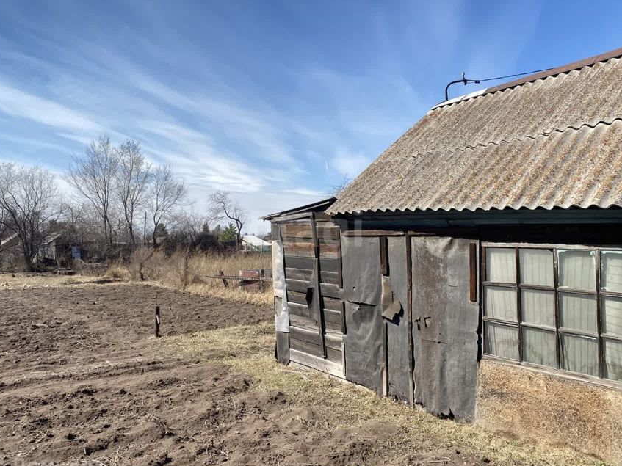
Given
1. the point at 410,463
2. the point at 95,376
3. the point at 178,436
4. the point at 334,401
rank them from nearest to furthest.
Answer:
1. the point at 410,463
2. the point at 178,436
3. the point at 334,401
4. the point at 95,376

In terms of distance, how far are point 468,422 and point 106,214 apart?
44813mm

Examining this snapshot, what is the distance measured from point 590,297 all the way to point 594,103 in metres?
2.55

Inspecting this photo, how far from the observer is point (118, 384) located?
262 inches

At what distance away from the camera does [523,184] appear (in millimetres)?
4110

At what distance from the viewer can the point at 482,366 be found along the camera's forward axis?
4464mm

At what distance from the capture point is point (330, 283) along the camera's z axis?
6.40m

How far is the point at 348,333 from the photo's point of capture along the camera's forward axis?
618cm

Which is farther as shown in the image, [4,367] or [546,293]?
[4,367]

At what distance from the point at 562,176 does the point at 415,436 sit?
299 cm

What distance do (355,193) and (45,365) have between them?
6.56 m

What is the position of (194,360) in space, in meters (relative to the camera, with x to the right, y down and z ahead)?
(-2.18, 2.39, 7.97)

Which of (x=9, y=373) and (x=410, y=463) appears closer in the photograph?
(x=410, y=463)

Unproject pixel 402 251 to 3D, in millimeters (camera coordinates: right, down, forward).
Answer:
(1129, 227, 5282)

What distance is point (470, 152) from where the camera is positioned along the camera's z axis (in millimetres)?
5438

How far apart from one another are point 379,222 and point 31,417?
503 cm

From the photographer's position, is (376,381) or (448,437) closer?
(448,437)

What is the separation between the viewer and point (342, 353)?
20.6 feet

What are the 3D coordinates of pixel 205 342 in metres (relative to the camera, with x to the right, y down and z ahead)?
(-2.35, 2.45, 9.53)

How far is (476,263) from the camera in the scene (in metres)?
4.47

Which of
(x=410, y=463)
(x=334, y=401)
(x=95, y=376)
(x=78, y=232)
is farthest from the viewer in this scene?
(x=78, y=232)

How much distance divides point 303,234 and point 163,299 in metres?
12.2

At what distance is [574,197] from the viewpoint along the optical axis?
11.7 feet
